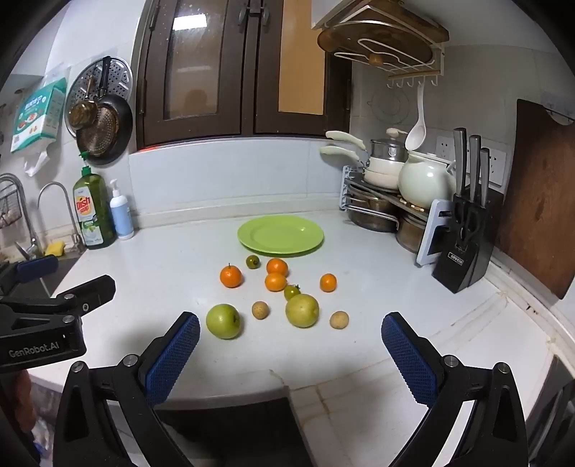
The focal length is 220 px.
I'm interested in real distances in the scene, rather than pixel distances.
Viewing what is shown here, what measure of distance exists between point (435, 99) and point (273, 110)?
55.0 cm

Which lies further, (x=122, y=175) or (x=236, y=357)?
(x=122, y=175)

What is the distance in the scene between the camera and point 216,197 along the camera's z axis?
0.674 meters

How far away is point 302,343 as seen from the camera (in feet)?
0.966

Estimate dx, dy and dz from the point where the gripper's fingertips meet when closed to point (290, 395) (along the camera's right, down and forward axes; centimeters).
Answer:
(-0.2, 14.2, 9.2)

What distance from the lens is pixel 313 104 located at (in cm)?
68.7

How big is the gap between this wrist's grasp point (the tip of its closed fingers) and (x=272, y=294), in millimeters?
266

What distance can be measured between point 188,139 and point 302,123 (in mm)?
396

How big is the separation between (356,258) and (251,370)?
1.174ft

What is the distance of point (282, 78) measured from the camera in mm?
605

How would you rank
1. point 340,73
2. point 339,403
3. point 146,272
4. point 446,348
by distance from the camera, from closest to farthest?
point 339,403
point 446,348
point 146,272
point 340,73

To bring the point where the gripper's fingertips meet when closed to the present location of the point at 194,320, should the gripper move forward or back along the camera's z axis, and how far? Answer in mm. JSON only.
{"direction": "back", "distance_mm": 30}

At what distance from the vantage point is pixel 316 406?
20.8cm

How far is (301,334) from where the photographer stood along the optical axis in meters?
0.310

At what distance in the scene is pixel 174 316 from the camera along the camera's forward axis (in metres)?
0.319

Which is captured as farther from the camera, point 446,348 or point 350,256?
point 350,256

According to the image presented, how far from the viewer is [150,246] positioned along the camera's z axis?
20.42 inches

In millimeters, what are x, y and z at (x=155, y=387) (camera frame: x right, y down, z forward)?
(-51, 53, 59)

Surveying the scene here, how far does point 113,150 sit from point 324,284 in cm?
69.5

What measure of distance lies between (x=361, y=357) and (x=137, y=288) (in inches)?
16.83

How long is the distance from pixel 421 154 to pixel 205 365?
576 mm

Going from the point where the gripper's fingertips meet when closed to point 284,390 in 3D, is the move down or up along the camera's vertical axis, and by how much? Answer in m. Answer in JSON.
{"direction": "down", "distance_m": 0.141}

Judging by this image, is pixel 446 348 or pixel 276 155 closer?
pixel 446 348

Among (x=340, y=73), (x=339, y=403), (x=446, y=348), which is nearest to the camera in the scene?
(x=339, y=403)

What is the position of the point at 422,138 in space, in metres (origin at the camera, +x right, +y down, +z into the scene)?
(0.365, -0.300, 0.485)

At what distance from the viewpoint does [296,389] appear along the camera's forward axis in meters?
0.229

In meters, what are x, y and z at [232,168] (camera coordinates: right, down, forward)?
(-0.184, -0.244, 0.647)
